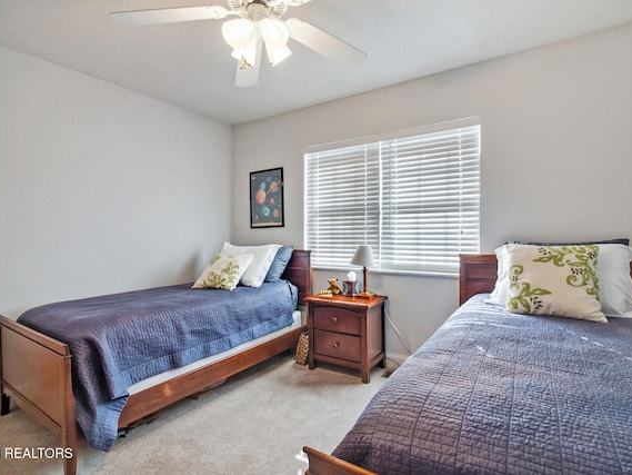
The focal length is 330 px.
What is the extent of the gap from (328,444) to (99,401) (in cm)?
118

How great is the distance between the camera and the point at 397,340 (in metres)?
2.81

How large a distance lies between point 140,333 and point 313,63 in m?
2.16

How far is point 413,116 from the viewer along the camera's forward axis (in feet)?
8.96

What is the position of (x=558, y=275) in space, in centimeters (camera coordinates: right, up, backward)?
(129, -20, -172)

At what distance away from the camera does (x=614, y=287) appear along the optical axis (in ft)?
5.66

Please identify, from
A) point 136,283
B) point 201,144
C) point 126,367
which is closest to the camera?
point 126,367

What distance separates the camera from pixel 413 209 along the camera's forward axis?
9.03 ft

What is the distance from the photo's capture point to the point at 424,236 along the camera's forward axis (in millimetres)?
2707

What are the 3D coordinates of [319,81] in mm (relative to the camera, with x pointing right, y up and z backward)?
(31, 1298, -2766)

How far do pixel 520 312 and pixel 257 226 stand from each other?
8.91 feet

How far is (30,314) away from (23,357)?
0.93 ft

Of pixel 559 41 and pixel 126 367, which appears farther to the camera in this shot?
pixel 559 41

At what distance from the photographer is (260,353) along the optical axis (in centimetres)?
264

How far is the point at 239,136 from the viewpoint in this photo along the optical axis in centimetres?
387

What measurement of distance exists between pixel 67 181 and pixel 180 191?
37.5 inches

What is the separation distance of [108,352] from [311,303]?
4.82ft

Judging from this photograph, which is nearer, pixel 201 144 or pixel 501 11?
pixel 501 11

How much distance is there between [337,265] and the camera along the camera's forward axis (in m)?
3.19

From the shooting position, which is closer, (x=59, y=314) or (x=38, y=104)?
(x=59, y=314)

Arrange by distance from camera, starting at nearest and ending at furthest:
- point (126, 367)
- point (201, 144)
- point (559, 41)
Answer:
1. point (126, 367)
2. point (559, 41)
3. point (201, 144)

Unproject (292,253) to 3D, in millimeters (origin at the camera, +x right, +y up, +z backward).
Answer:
(-230, -156, -3333)

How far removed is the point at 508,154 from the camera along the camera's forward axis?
7.70ft
